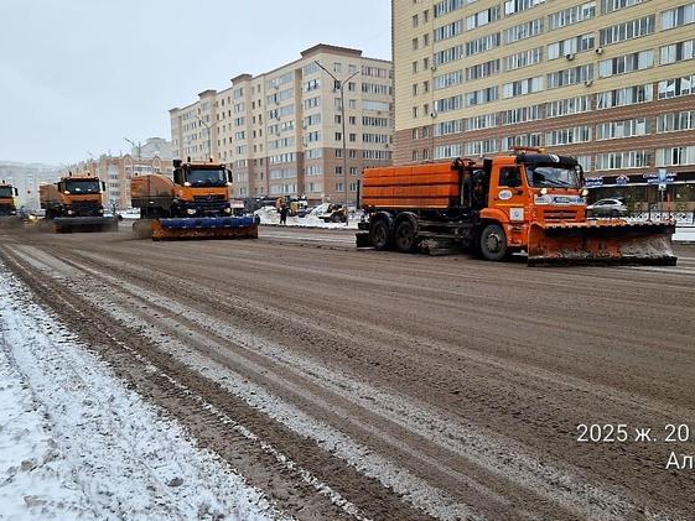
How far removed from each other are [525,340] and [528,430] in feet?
7.71

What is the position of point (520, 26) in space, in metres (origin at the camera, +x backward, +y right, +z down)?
(-62.72, 19.51, -26.32)

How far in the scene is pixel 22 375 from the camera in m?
5.11

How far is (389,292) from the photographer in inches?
366

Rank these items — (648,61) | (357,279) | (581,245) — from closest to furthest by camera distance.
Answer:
(357,279), (581,245), (648,61)

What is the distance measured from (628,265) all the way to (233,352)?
10.4 m

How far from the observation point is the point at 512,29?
63886 millimetres

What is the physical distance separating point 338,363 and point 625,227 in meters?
10.3

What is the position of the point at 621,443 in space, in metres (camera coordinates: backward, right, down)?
(-3.48, 1.72, 1.16)

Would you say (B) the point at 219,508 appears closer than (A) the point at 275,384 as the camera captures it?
Yes

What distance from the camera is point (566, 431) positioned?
3684 millimetres

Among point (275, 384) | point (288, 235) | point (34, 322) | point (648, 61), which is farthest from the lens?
point (648, 61)

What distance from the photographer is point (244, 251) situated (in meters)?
17.7

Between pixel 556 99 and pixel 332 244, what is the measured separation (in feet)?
156

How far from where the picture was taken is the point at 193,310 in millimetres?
8129

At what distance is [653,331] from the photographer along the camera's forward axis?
619cm

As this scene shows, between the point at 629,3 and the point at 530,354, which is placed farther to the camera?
the point at 629,3

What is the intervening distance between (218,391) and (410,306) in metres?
3.97

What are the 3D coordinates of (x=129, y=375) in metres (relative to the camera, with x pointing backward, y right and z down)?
(-5.16, -1.93, 1.03)

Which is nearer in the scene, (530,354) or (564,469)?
(564,469)

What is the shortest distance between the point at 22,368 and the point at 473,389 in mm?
4063

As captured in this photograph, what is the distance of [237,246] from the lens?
2000 centimetres

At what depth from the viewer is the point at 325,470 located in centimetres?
326
